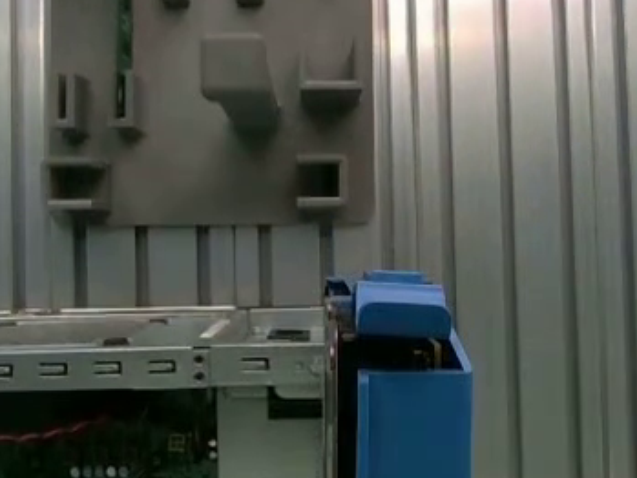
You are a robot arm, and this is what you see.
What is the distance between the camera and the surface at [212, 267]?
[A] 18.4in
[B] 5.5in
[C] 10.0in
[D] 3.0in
[A]
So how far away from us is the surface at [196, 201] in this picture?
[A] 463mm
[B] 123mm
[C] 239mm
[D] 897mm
[A]
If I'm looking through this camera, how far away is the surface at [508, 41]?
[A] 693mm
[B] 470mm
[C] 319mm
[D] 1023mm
[B]
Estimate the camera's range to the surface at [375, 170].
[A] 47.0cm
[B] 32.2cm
[A]
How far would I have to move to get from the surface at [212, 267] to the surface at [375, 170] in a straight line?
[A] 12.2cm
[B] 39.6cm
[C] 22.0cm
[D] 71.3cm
[A]
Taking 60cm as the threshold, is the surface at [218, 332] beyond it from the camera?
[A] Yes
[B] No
[B]
